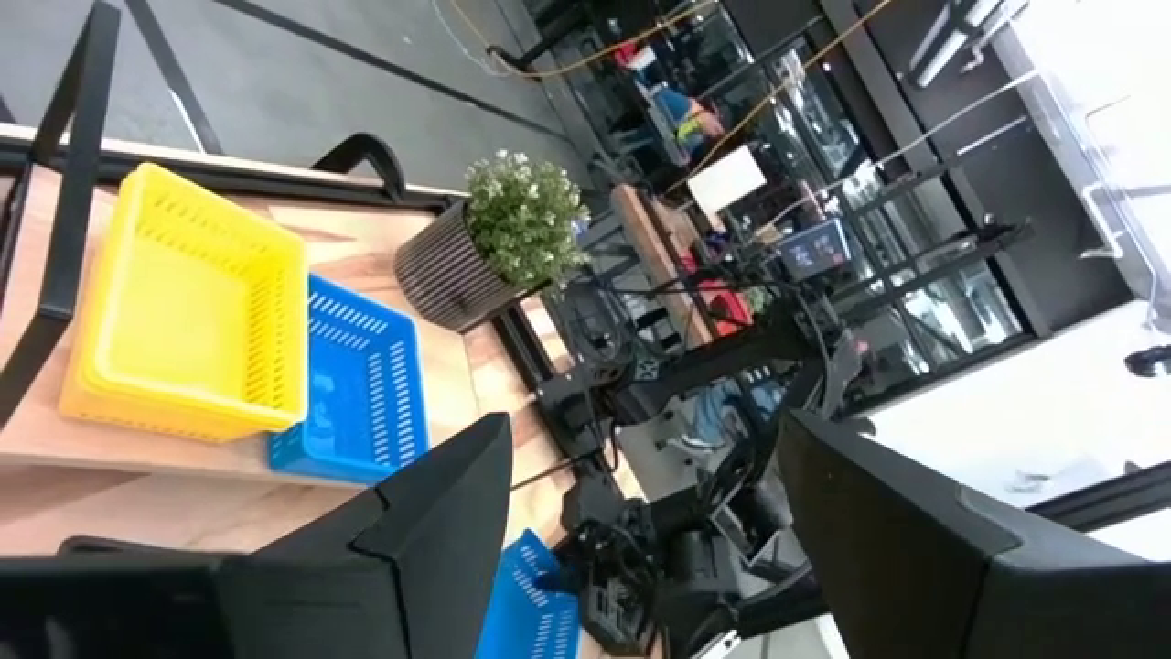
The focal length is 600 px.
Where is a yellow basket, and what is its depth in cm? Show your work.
Pixel: (189, 359)
Endpoints: (176, 435), (230, 201)
Apparent size = √((230 − 176)² + (435 − 201)²) = 240 px
Physical size ≈ 15.4 cm
Distance = focal length × physical size ÷ apparent size = 600 × 15.4 ÷ 240 = 38.5 cm
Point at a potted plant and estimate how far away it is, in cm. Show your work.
Pixel: (494, 248)
Endpoints: (400, 286), (576, 188)
Apparent size = √((576 − 400)² + (286 − 188)²) = 201 px
Physical size ≈ 24.2 cm
Distance = focal length × physical size ÷ apparent size = 600 × 24.2 ÷ 201 = 72.2 cm
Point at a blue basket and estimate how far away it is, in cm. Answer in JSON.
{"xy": [359, 438], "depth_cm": 49.3}
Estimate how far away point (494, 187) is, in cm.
66.9
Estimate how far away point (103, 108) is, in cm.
25.9
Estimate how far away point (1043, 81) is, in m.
3.712
